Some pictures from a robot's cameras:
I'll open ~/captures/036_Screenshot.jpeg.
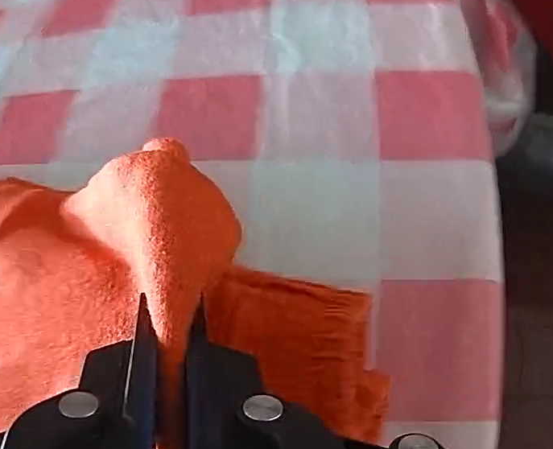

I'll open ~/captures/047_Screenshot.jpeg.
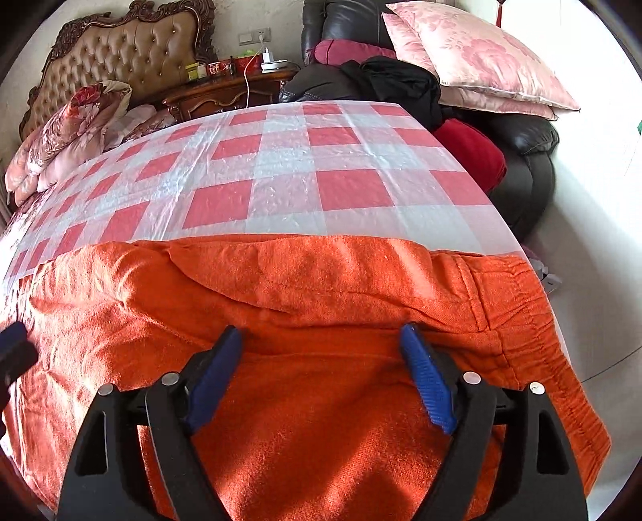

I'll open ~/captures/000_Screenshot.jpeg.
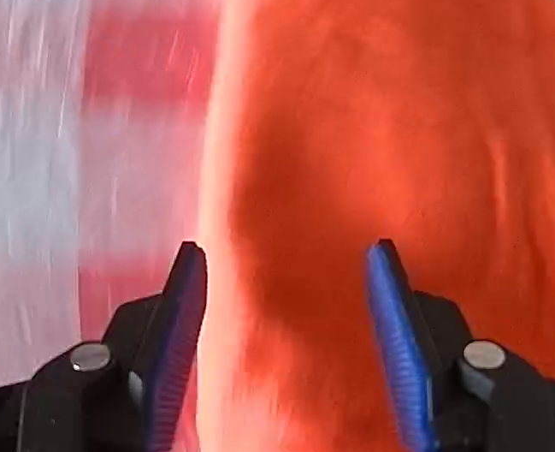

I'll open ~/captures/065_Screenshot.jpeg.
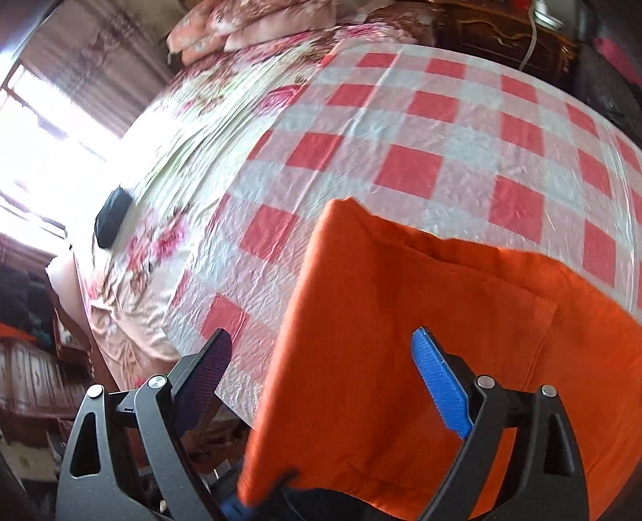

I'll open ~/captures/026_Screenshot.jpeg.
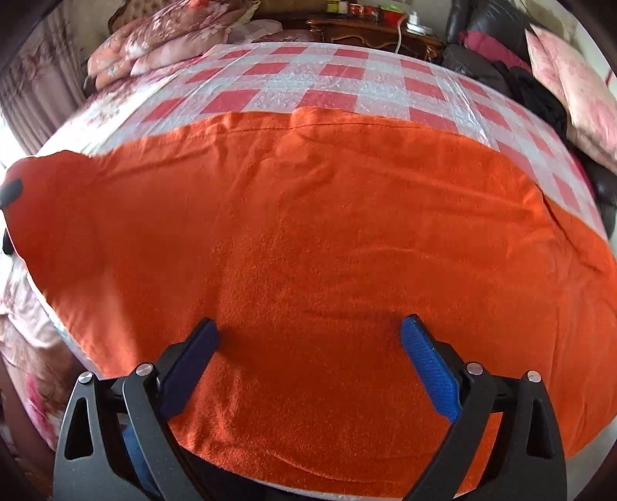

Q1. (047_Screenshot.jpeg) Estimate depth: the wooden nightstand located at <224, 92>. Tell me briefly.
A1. Looks like 75.9 centimeters.

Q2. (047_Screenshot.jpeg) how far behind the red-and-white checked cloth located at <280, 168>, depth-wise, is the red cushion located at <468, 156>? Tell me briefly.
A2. Around 20.4 centimeters, I think.

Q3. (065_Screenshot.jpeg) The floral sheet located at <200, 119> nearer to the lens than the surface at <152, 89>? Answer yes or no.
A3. yes

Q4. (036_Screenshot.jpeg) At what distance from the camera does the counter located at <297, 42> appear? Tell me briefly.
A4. Around 26.5 centimeters.

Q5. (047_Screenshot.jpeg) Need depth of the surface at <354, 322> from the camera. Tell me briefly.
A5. The depth is 10.9 centimeters.

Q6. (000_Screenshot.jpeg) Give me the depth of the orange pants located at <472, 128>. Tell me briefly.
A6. Looks like 18.4 centimeters.

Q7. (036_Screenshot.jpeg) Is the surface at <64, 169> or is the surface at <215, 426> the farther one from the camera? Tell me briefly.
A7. I think the surface at <64, 169>.

